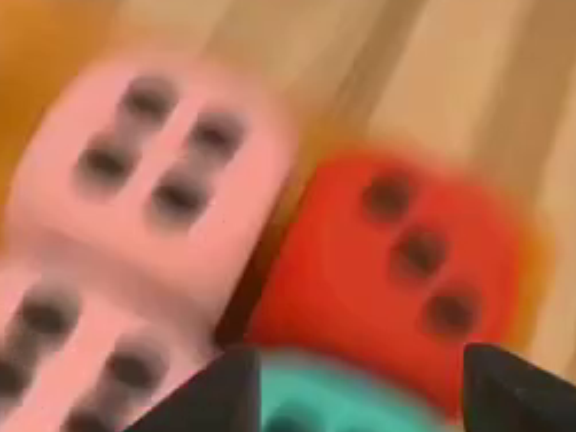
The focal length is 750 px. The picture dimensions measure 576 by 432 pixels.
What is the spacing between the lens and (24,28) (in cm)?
34.8

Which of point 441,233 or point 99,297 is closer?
point 99,297

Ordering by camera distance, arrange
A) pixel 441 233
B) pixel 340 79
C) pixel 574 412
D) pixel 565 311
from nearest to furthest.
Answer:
pixel 574 412
pixel 441 233
pixel 565 311
pixel 340 79

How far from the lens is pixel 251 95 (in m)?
0.257

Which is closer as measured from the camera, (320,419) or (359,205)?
(320,419)

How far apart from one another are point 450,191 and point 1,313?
0.484 ft

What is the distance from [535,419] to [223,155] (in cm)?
17.7

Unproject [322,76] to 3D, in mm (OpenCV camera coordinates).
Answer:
(17, -68, 368)

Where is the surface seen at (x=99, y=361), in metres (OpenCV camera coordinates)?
(-0.052, 0.041, 0.207)

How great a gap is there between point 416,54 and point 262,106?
15.8cm

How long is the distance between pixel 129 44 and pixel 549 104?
0.709ft

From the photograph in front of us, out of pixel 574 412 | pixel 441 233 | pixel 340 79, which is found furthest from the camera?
pixel 340 79

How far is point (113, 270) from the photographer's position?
22.5 cm

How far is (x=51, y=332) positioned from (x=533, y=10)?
12.94 inches

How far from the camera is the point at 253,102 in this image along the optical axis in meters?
0.256

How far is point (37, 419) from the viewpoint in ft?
0.647

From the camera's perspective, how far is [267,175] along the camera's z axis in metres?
0.245

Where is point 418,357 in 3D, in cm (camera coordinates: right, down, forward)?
(4.0, 4.3, 22.6)

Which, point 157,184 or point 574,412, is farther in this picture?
point 157,184

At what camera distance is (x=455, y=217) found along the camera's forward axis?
0.818ft

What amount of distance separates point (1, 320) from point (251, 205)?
0.268 ft

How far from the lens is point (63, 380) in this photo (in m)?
0.203

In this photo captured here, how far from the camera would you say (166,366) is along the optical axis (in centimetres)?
21.0
